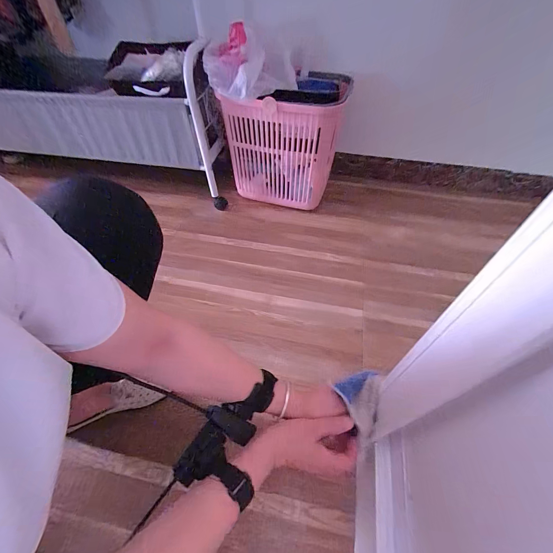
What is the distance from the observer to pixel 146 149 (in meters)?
0.90

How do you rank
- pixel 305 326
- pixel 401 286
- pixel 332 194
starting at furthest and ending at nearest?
1. pixel 332 194
2. pixel 401 286
3. pixel 305 326

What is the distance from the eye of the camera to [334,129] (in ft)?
2.59

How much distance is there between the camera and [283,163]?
0.88 metres

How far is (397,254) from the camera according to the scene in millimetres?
863

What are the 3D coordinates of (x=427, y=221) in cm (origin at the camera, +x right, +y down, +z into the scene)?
(55.2, -19.9, 100.4)

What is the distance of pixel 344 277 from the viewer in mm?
797

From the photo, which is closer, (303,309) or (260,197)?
(303,309)

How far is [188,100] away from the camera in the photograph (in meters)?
0.77

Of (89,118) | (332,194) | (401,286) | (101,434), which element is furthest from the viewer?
(332,194)

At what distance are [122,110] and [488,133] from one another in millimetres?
1259

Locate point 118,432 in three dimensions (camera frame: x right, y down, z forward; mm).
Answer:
(-304, 301, 530)

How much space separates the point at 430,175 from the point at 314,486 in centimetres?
117.7

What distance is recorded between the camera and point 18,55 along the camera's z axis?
34.49 inches

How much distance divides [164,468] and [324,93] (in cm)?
97.4

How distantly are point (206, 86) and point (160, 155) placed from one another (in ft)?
0.86

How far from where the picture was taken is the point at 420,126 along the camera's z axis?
1019 mm

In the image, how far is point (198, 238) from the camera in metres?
0.90

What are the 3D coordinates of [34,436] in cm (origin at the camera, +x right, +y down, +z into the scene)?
(-16.7, 11.0, 18.9)

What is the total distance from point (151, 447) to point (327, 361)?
39.0 centimetres

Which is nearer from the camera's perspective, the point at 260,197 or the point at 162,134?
the point at 162,134

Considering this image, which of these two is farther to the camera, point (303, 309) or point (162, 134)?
point (162, 134)

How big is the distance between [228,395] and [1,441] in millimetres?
230
